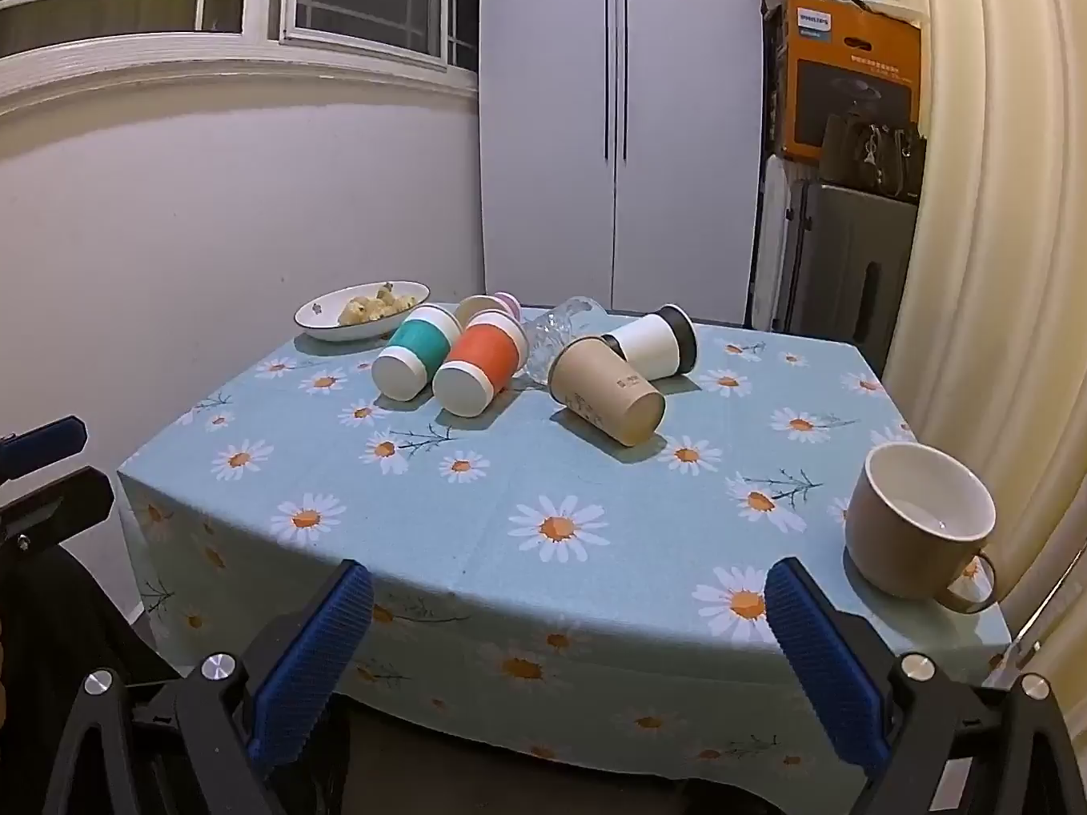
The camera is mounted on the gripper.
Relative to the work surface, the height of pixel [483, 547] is 0.0 centimeters.
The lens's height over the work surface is 22.9 centimeters.
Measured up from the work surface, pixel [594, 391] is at 4.2 centimeters.
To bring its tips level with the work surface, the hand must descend 12.9 centimeters.
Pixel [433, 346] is 4.4 centimeters above the work surface.
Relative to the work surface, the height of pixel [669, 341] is 5.0 centimeters.
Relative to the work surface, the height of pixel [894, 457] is 6.2 centimeters.
